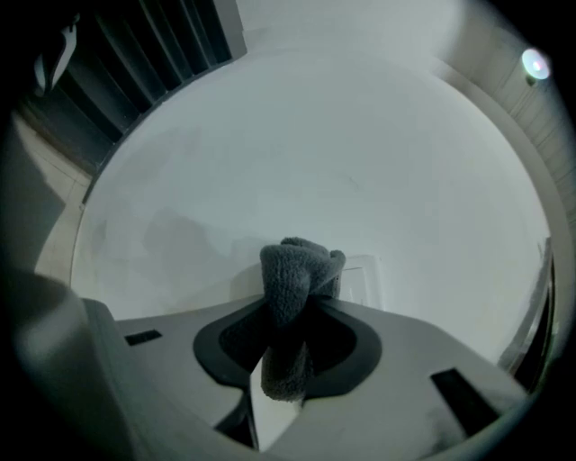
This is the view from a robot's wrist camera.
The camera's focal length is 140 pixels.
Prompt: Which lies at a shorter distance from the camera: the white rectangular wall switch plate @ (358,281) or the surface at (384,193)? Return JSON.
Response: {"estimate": "white rectangular wall switch plate @ (358,281)"}

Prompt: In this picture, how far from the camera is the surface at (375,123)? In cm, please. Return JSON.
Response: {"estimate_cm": 18.1}

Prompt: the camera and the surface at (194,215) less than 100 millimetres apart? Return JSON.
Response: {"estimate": false}

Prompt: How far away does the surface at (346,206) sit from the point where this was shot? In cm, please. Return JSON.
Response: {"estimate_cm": 13.2}

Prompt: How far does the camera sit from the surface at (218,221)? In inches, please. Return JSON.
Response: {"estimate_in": 5.6}

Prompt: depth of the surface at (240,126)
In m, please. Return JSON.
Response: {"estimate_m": 0.206}

